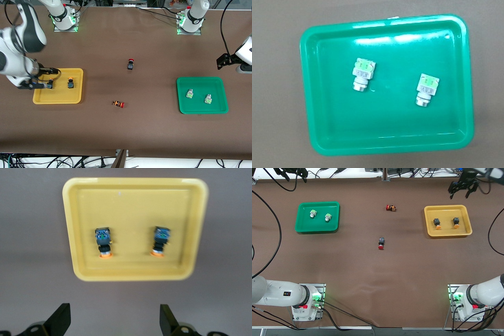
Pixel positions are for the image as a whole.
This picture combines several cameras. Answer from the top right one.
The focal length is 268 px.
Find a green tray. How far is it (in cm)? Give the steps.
Pixel: (385, 130)
Edge pixels: (304, 90), (471, 80)
Span in the image = sqrt((471 - 304)^2 + (90 - 80)^2) = 167 px
Physical span: about 32.8 cm
Depth = focal length * physical span / span in the image = 268 * 32.8 / 167 = 52.6 cm
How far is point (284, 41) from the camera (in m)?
0.558
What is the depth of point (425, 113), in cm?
55.2
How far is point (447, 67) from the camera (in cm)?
54.1
